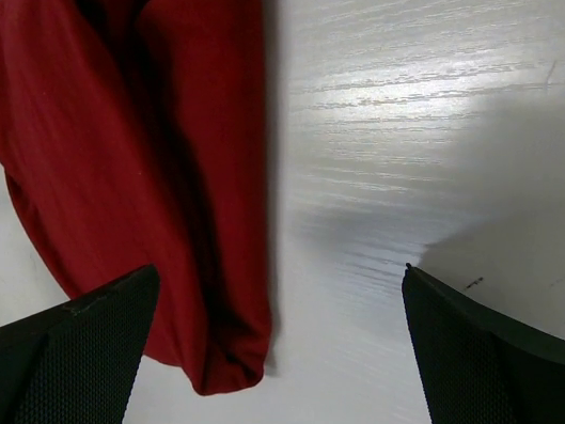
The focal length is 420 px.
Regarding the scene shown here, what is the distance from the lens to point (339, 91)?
0.149m

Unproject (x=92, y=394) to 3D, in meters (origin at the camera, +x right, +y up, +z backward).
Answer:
(-0.047, -0.045, -0.102)

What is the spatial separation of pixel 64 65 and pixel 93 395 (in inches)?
5.25

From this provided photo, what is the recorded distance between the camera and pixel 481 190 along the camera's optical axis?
0.417 feet

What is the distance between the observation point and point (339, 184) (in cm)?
16.1

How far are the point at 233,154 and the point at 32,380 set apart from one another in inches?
4.39

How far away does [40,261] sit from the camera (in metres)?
0.421

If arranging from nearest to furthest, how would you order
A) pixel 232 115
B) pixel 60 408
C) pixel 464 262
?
pixel 60 408, pixel 464 262, pixel 232 115

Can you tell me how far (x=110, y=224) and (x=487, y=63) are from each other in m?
0.180

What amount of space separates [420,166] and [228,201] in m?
0.082

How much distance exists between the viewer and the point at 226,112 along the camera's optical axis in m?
0.166

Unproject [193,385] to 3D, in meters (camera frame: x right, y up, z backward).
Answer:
(-0.044, -0.085, -0.205)

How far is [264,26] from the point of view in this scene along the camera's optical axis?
0.162m

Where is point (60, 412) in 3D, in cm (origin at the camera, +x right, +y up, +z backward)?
(-4.7, -4.3, -8.9)

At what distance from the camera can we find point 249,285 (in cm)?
19.6

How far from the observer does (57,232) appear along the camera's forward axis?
260 mm

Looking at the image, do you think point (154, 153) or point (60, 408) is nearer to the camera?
point (60, 408)

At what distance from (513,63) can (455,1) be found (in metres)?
0.024

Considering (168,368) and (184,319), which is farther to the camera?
(168,368)

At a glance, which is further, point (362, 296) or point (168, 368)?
point (168, 368)

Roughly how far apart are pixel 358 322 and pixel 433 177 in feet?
0.234

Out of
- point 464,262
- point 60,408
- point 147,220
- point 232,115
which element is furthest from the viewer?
point 147,220

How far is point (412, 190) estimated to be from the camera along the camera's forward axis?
0.465 ft
